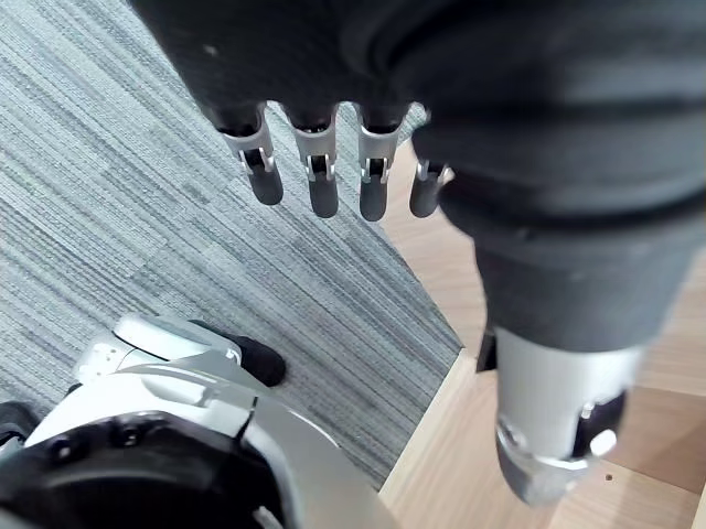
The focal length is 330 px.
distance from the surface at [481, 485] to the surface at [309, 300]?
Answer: Looks like 19.4in.
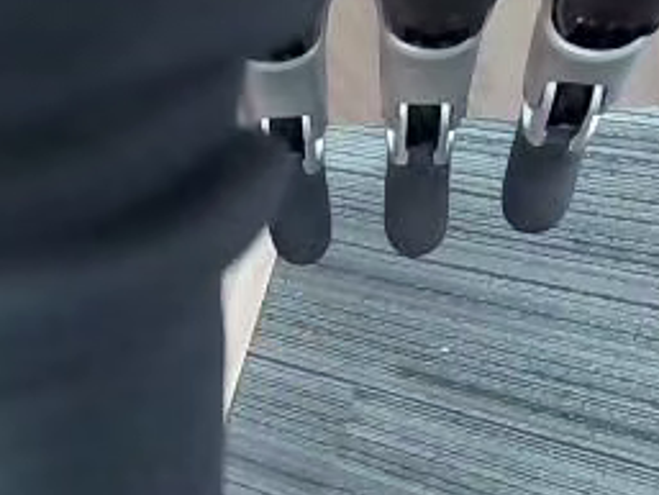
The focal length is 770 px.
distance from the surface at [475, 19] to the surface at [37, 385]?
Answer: Looks like 5.1in.
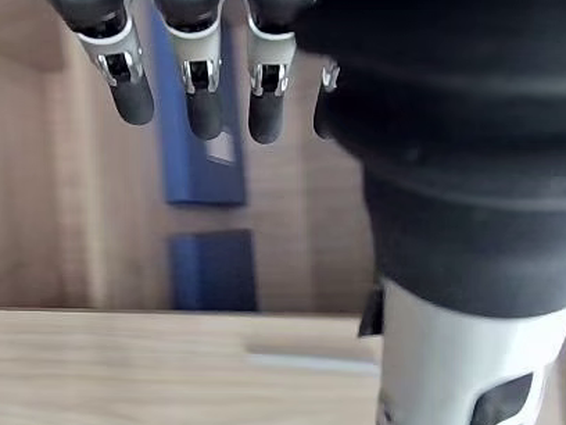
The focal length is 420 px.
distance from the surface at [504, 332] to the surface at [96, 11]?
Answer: Looks like 4.6in.
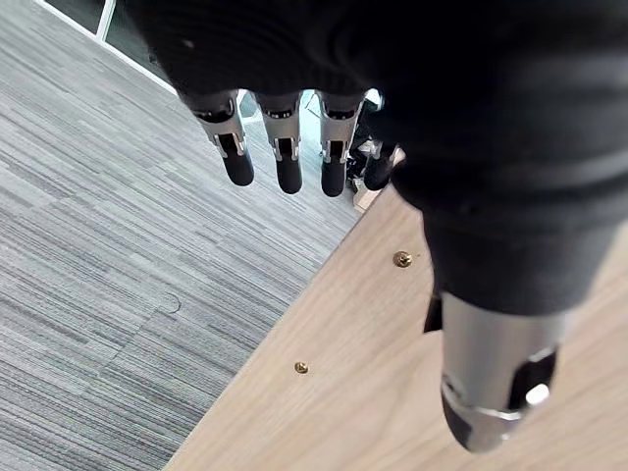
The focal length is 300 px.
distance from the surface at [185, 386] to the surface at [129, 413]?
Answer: Looks like 5.5in.
